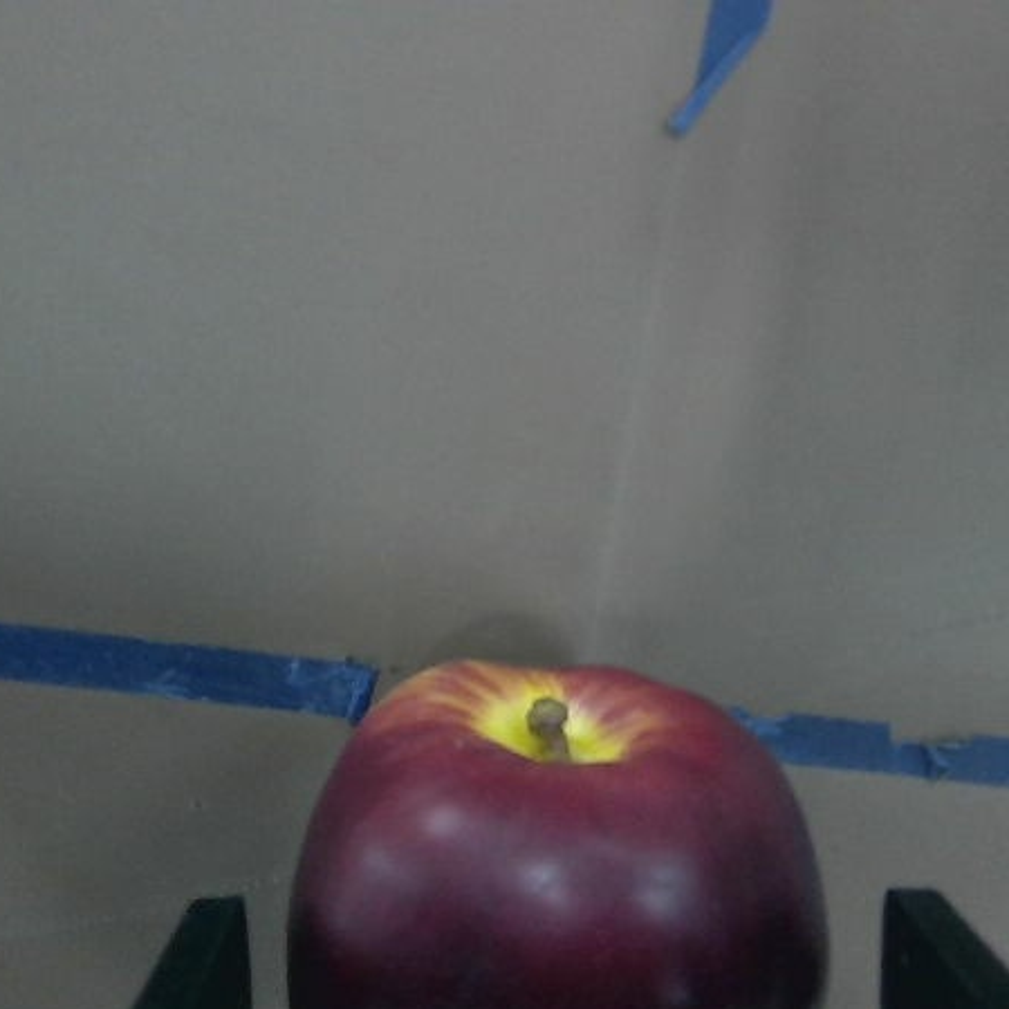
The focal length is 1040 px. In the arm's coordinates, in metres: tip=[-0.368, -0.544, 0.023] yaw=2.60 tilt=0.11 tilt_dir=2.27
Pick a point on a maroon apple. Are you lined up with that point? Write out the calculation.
Maroon apple: pixel (557, 873)
Spot straight below the gripper: (530, 834)
Offset right in the picture ≈ -0.006 m, ignoring height (the point only appears right of the landing spot because of the viewpoint)
Offset up in the picture ≈ 0.025 m, ignoring height (the point only appears below the landing spot because of the viewpoint)
Picture right, in the arm's axes = (cos(yaw), sin(yaw)) = (cos(2.60), sin(2.60)) = (-0.857, 0.516)
Picture up, in the arm's axes = (-sin(yaw), cos(yaw)) = (-0.516, -0.857)
Move = offset right × picture right + offset up × picture up = -0.006 × (-0.857, 0.516) + 0.025 × (-0.516, -0.857) = (-0.008, -0.025) m
Target = tip + move = (-0.368, -0.544) + (-0.008, -0.025) = (-0.376, -0.569) m
Distance to move = √((-0.008)² + (-0.025)²) = 0.026 m
Lined up (within 0.02 m)? 0.026 ≥ 0.02, so no
